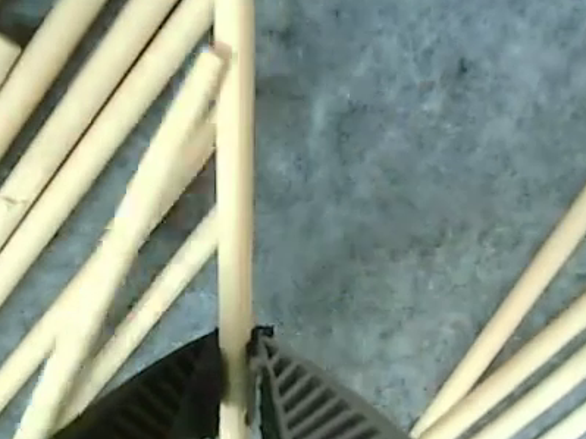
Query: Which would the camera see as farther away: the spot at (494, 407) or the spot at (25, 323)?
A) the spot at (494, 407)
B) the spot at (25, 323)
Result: A)
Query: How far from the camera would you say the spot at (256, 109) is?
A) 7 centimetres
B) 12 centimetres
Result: B)
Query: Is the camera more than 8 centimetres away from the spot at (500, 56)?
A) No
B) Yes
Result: B)
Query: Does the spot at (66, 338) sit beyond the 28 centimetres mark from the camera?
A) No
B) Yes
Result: A)
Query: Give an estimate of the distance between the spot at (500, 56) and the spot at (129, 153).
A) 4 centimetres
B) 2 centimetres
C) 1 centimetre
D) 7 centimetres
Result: D)
